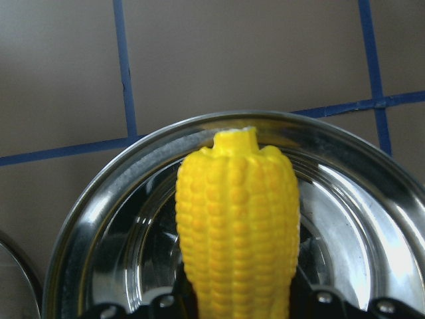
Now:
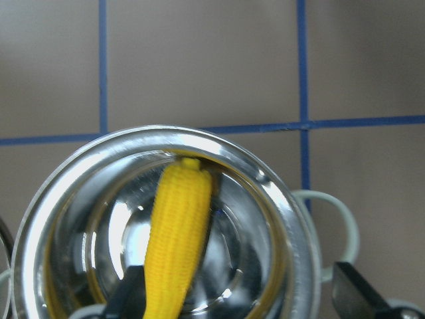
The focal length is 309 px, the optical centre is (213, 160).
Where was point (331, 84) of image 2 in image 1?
[407, 48]
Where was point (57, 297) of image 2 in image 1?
out of view
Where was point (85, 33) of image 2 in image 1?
[99, 21]
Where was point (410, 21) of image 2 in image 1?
out of view
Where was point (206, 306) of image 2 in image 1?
out of view
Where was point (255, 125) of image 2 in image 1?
[318, 109]
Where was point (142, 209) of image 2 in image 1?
hidden
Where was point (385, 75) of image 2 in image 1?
out of view
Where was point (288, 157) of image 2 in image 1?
hidden
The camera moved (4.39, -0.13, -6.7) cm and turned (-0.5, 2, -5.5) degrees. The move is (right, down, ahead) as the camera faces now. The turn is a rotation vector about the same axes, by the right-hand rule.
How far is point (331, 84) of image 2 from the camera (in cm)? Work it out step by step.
Same point in image 1: (407, 48)
Lens distortion: small
Corrected for the turn = (407, 48) rotated by (0.5, -2, 5.5) degrees = (403, 66)
Parallax in x = 403 - 331 = 72 px
Pixels from centre = 403 - 213 = 190 px
Depth = (focal length * move right - pixels from centre * move ahead) / parallax = (309 * 4.39 - 190 * (-6.7)) / 72 = (1356.51 - (-1273)) / 72 = 2629.51 / 72 = 36.5 cm
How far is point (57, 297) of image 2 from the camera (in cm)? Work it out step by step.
Same point in image 1: out of view, so can't triangulate
Estimated depth ≈ 25.9 cm
